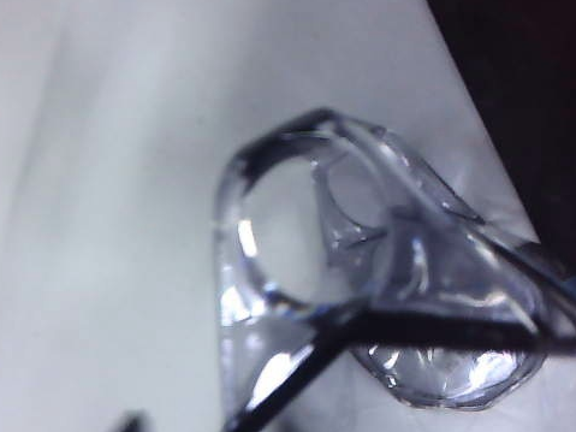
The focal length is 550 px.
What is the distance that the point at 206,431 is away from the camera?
0.20 m

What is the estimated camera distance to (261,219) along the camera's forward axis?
0.17 m

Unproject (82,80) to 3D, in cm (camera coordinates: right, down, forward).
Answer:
(-6.8, -4.5, 17.8)

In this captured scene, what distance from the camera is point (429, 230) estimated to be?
0.16 m

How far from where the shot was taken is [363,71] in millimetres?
158

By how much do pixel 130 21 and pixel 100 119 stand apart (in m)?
0.03

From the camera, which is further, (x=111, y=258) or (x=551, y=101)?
(x=111, y=258)

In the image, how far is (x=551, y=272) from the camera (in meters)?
0.16

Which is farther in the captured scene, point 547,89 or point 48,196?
point 48,196

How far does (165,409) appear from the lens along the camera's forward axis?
197 mm

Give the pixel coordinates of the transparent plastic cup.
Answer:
(350,277)

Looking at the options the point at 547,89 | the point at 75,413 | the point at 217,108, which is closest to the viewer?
the point at 547,89

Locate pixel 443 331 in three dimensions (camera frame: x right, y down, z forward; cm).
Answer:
(4.6, 3.4, 16.7)

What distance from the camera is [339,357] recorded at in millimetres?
177

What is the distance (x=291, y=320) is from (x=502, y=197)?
7.3 centimetres

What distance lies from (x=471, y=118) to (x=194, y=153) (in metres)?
0.08

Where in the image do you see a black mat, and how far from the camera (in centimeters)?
(517, 35), 14.6 centimeters

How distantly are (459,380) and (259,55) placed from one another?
4.54 inches

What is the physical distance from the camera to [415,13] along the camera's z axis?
15.2 centimetres
